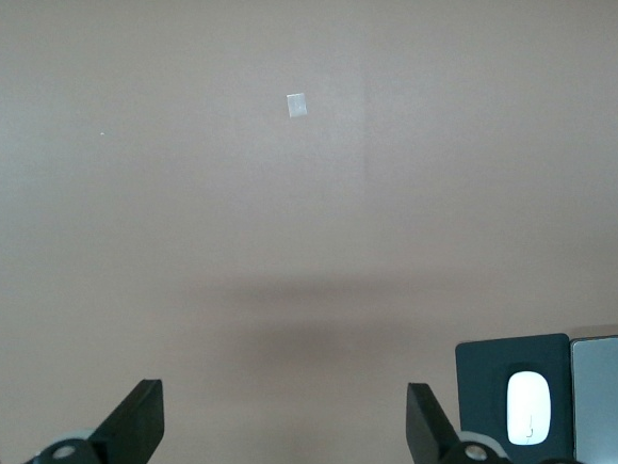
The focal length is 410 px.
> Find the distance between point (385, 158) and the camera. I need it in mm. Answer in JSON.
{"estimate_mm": 567}
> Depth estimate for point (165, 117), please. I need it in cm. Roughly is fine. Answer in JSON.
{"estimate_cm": 58}
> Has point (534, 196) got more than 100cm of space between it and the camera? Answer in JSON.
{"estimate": false}
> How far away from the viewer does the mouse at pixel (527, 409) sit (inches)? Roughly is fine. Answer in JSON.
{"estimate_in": 23}
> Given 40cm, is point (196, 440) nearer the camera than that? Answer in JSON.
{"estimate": false}
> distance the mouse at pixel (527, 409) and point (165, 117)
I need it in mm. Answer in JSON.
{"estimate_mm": 658}
